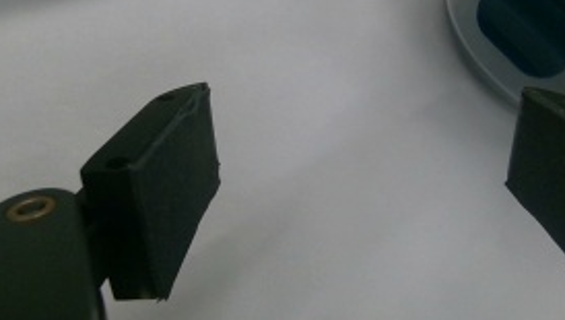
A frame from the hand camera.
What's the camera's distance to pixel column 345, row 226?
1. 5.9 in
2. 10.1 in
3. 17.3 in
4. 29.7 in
1. 5.9 in
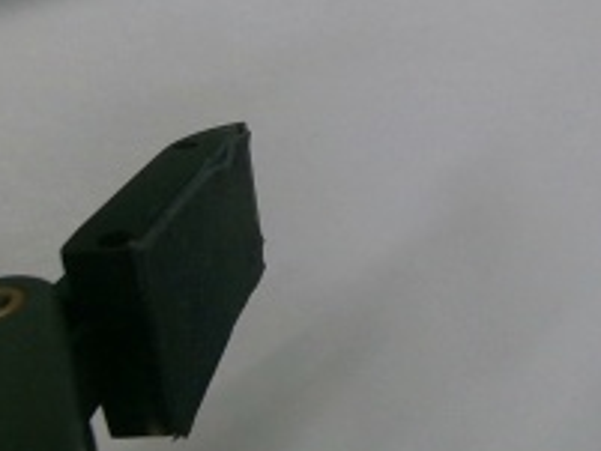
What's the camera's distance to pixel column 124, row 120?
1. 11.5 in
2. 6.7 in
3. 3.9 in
2. 6.7 in
